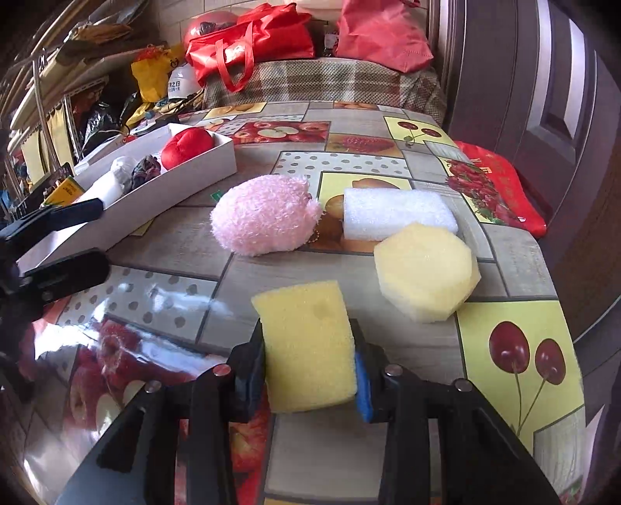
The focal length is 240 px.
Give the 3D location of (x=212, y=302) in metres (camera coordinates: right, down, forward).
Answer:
(-0.060, 0.025, 0.143)

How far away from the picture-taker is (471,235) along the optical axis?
172 mm

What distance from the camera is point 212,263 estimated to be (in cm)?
16.5

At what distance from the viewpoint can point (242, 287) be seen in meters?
0.151

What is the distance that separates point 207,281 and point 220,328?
3.9cm

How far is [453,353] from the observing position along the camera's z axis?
0.113 meters

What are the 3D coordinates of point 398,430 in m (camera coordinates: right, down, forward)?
(0.024, 0.045, 0.049)

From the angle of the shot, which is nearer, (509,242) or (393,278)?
(393,278)

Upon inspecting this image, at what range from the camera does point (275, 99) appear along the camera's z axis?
58.2 centimetres

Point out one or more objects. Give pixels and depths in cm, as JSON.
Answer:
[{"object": "white tray", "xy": [186, 173], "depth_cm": 20.4}, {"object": "pink plush", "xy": [265, 214], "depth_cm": 14.3}, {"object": "rectangular yellow sponge", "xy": [309, 345], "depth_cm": 9.5}]

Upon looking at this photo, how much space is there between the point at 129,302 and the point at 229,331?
3.49 inches

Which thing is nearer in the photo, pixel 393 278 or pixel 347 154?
pixel 393 278

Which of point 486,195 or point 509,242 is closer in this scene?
point 509,242

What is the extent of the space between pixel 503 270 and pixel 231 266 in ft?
0.697

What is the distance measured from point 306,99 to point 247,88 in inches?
7.42

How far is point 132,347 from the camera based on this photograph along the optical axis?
0.117 meters

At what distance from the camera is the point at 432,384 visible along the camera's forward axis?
70 mm

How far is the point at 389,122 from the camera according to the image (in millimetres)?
368
